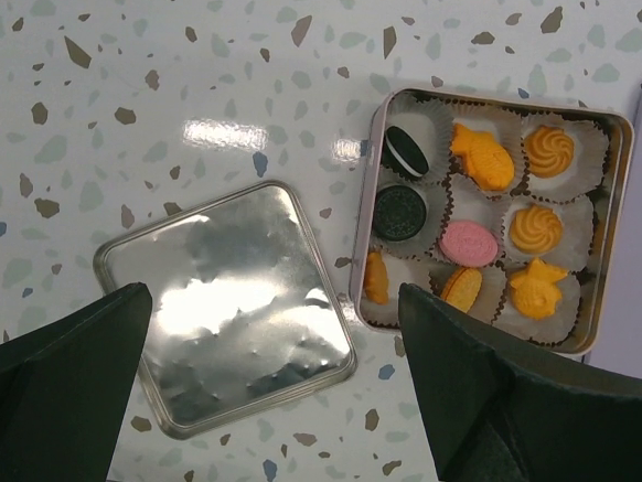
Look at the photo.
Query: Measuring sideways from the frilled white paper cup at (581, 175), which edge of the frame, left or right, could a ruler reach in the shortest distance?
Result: right
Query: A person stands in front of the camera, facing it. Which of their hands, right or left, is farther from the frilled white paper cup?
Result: right
